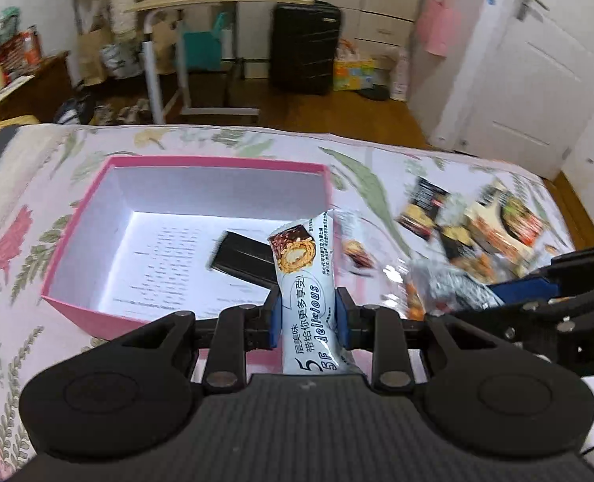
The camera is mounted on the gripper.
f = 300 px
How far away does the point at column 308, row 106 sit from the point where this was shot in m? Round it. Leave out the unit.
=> 1.5
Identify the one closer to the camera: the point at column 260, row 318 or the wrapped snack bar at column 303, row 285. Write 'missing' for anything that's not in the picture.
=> point at column 260, row 318
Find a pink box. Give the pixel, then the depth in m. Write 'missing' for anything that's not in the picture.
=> column 73, row 297, 0.3 meters
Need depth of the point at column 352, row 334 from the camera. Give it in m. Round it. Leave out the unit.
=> 0.1
